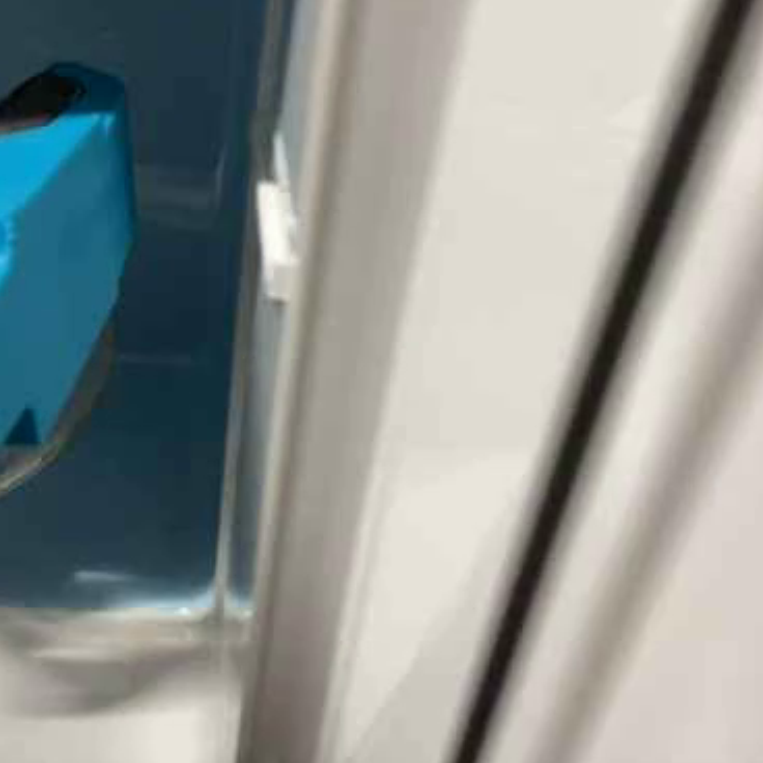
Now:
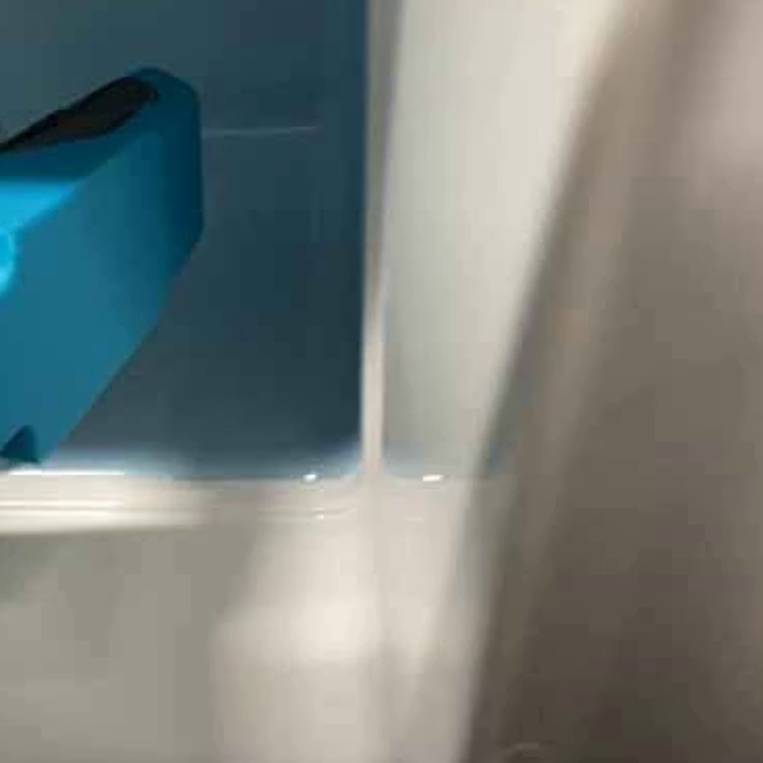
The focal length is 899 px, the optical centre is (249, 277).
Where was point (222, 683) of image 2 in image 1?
[115, 736]
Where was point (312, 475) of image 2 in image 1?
[179, 606]
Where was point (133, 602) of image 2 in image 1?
[58, 686]
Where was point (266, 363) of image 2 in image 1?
[153, 528]
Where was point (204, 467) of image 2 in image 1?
[108, 598]
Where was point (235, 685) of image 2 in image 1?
[123, 738]
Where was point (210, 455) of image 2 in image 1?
[113, 590]
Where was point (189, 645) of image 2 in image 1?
[95, 714]
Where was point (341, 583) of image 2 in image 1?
[194, 676]
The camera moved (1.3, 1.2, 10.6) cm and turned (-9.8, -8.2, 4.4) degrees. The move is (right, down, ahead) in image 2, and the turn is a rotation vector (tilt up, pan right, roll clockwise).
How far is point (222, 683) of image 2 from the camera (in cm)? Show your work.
Same point in image 1: (115, 736)
Lens distortion: small
Corrected for the turn = (115, 736) rotated by (9.8, 8.2, -4.4) degrees = (277, 557)
Parallax in y = 557 - 683 = -126 px
Pixels from centre = 557 - 277 = 280 px
Depth = (focal length * move down - pixels from centre * move ahead) / parallax = (899 * 1.2 - 280 * 10.6) / (-126) = (1078.8 - 2968) / (-126) = -1889.2 / (-126) = 15.0 cm
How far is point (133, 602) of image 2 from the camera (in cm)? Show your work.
Same point in image 1: (58, 686)
Lens distortion: small
Corrected for the turn = (58, 686) rotated by (9.8, 8.2, -4.4) degrees = (221, 514)
Parallax in x = 221 - 133 = 88 px
Pixels from centre = 221 - 249 = -28 px
Depth = (focal length * move right - pixels from centre * move ahead) / parallax = (899 * 1.3 - (-28) * 10.6) / 88 = (1168.7 - (-296.8)) / 88 = 1465.5 / 88 = 16.7 cm
